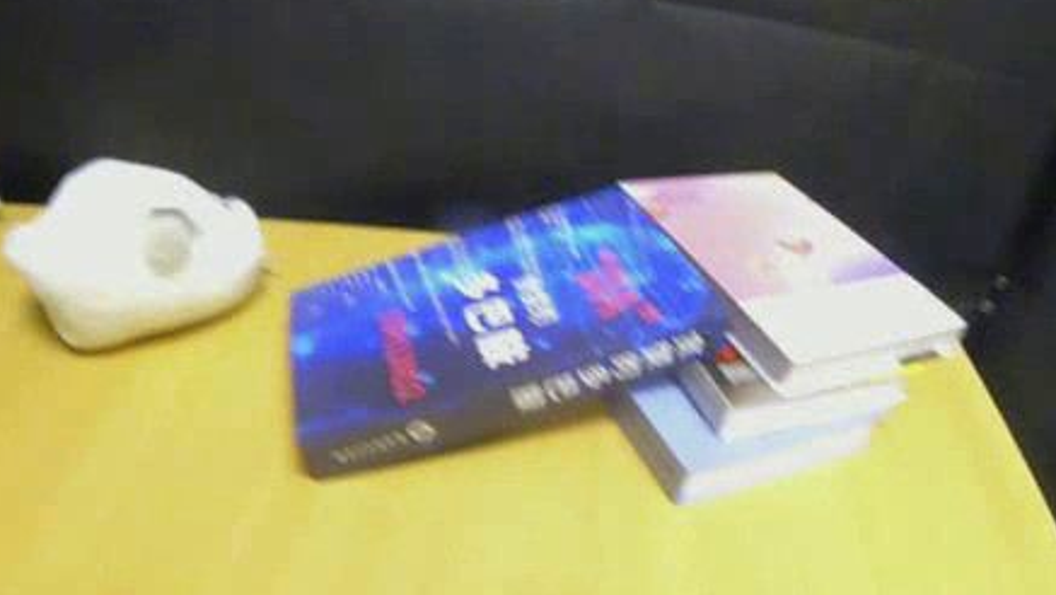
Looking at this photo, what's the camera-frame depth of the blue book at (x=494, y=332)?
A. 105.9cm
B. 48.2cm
B.

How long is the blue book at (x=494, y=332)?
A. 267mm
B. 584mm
A.

